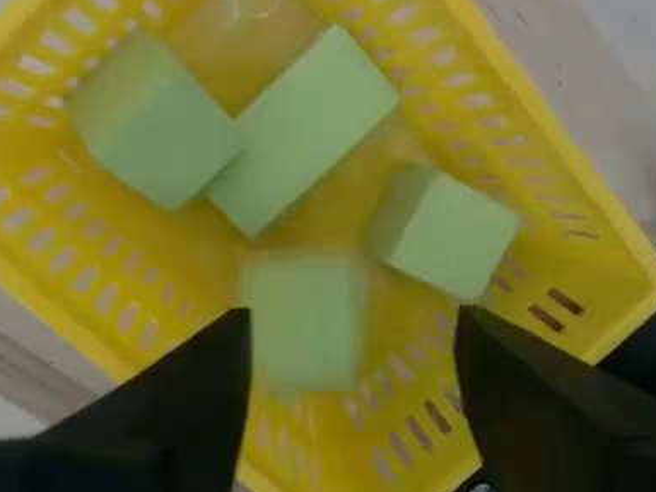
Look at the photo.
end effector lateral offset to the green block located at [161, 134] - left: 2 in
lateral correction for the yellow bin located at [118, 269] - left
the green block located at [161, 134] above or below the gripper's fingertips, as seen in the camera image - above
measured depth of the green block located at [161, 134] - 6 in
